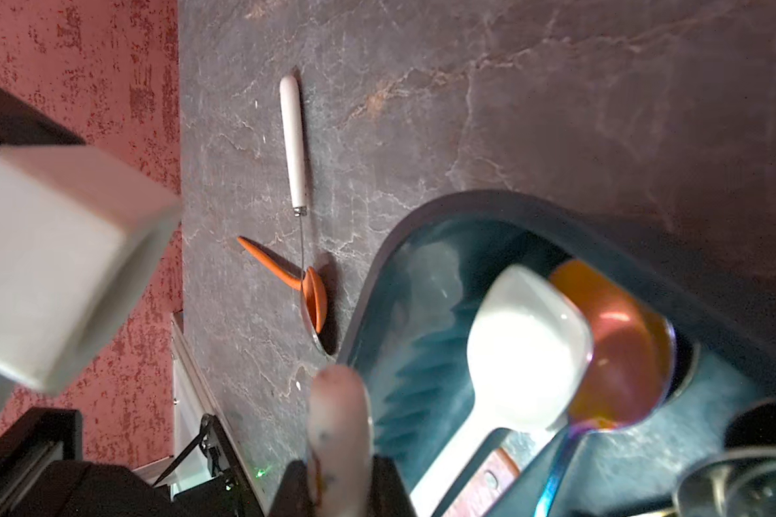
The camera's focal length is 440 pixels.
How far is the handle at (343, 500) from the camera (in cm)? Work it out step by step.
Actual span ≈ 1.0 cm
Edge pixels: (313, 500), (367, 501)
Apparent span = √((367 - 313)² + (501 - 500)²) = 54 px
Distance from the camera = focal length × actual span / apparent span = 440 × 1.0 / 54 = 8.1 cm
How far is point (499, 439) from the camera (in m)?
0.171
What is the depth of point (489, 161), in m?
0.176
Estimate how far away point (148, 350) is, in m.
0.714
